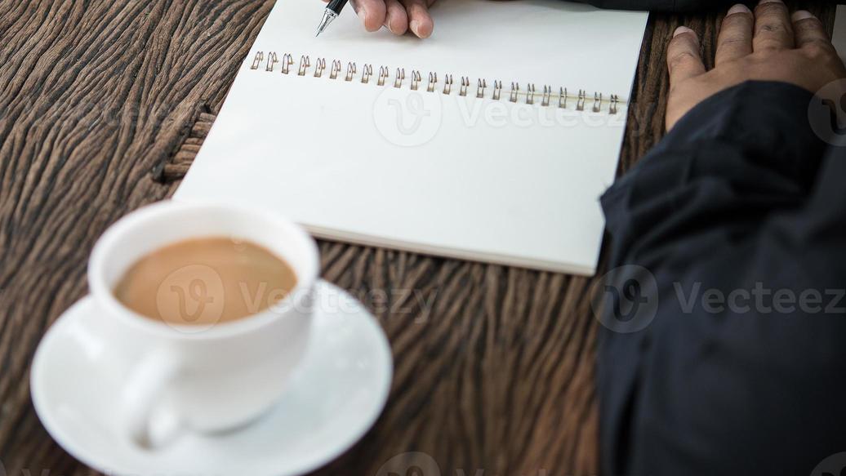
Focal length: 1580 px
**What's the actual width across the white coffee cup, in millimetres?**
80

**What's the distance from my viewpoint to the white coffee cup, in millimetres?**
534

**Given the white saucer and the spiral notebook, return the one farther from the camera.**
spiral notebook

